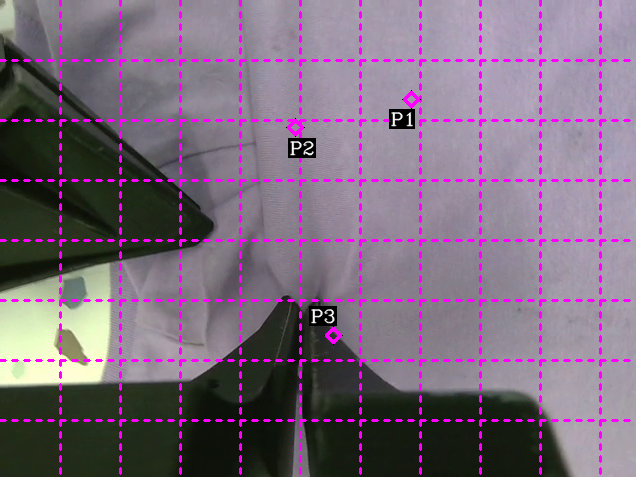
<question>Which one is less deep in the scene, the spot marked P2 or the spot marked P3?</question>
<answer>the spot marked P3</answer>
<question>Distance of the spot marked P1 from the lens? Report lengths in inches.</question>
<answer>5.7 inches</answer>
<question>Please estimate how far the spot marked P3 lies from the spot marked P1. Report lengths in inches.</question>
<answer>3.6 inches</answer>
